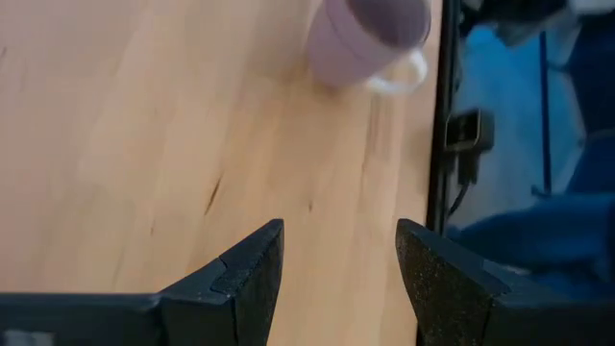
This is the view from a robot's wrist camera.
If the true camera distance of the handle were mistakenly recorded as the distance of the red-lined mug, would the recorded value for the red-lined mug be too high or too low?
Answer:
too high
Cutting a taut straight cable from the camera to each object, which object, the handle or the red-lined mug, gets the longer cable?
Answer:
the handle
